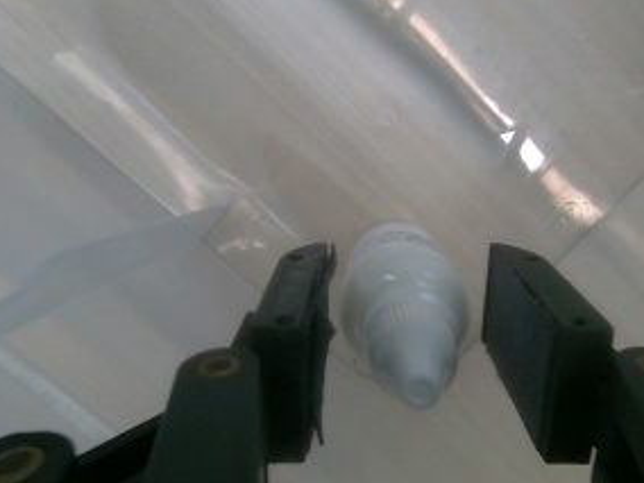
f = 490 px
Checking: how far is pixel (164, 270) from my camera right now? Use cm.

17.0 centimeters.

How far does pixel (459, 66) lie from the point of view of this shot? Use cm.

14.9 centimeters.

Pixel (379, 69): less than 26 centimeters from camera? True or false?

True.

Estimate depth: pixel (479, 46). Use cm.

14.8 centimeters.

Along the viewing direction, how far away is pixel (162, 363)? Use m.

0.176 meters.

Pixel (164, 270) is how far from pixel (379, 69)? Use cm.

9.6 centimeters.

